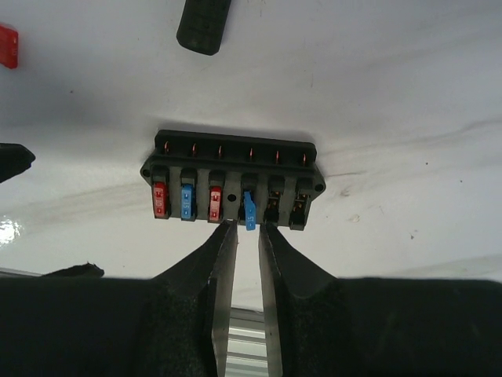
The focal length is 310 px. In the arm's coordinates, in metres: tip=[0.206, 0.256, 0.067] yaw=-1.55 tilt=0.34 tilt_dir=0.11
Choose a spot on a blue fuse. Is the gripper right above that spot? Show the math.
Blue fuse: at (249, 207)
Where the gripper would land: (243, 206)
Offset right in the image ≈ 0.004 m
Offset up in the image ≈ 0.001 m
Image right, in the arm's axes = (cos(yaw), sin(yaw)) = (cos(-1.55), sin(-1.55)) = (0.021, -1.000)
Image up, in the arm's axes = (-sin(yaw), cos(yaw)) = (1.000, 0.021)
Move = offset right * image right + offset up * image up = 0.004 * (0.021, -1.000) + 0.001 * (1.000, 0.021) = (0.001, -0.004) m
Goal = tip + move = (0.206, 0.256) + (0.001, -0.004) = (0.207, 0.252) m
Distance to move = sqrt(0.001^2 + (-0.004)^2) = 0.004 m
Lined up (within 0.02 m)? 0.004 < 0.02, so yes
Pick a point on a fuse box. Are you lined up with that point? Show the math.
Fuse box: at (215, 178)
Where the gripper would land: (243, 206)
Offset right in the image ≈ -0.015 m
Offset up in the image ≈ 0.014 m
Image right, in the arm's axes = (cos(yaw), sin(yaw)) = (cos(-1.55), sin(-1.55)) = (0.021, -1.000)
Image up, in the arm's axes = (-sin(yaw), cos(yaw)) = (1.000, 0.021)
Move = offset right * image right + offset up * image up = -0.015 * (0.021, -1.000) + 0.014 * (1.000, 0.021) = (0.014, 0.015) m
Goal = tip + move = (0.206, 0.256) + (0.014, 0.015) = (0.220, 0.271) m
Distance to move = sqrt(0.014^2 + 0.015^2) = 0.021 m
Lined up (within 0.02 m)? 0.021 >= 0.02, so no
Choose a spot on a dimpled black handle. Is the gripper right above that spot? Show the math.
Dimpled black handle: at (201, 29)
Where the gripper would land: (243, 206)
Offset right in the image ≈ -0.018 m
Offset up in the image ≈ 0.083 m
Image right, in the arm's axes = (cos(yaw), sin(yaw)) = (cos(-1.55), sin(-1.55)) = (0.021, -1.000)
Image up, in the arm's axes = (-sin(yaw), cos(yaw)) = (1.000, 0.021)
Move = offset right * image right + offset up * image up = -0.018 * (0.021, -1.000) + 0.083 * (1.000, 0.021) = (0.083, 0.020) m
Goal = tip + move = (0.206, 0.256) + (0.083, 0.020) = (0.289, 0.276) m
Distance to move = sqrt(0.083^2 + 0.020^2) = 0.085 m
Lined up (within 0.02 m)? 0.085 >= 0.02, so no
